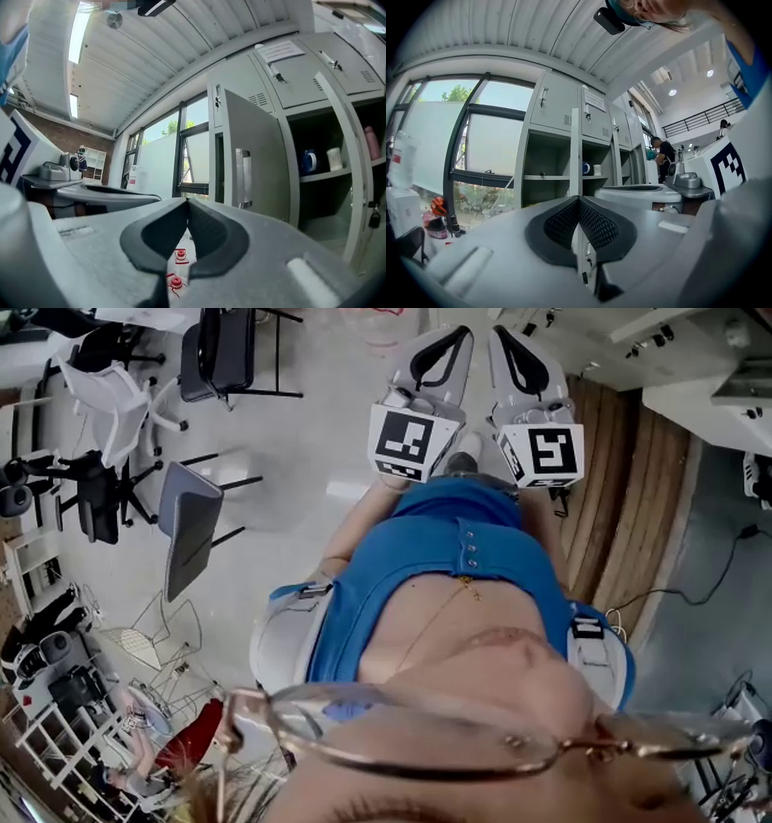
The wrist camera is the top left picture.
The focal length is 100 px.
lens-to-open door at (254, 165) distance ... 0.20 metres
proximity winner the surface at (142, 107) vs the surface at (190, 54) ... the surface at (190, 54)
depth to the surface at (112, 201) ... 0.07 metres
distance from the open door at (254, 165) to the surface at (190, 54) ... 1.93 metres
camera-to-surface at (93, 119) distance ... 2.85 metres
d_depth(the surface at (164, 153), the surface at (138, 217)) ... 1.99 metres
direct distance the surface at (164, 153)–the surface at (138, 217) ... 2.06 metres
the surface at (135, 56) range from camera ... 1.16 metres
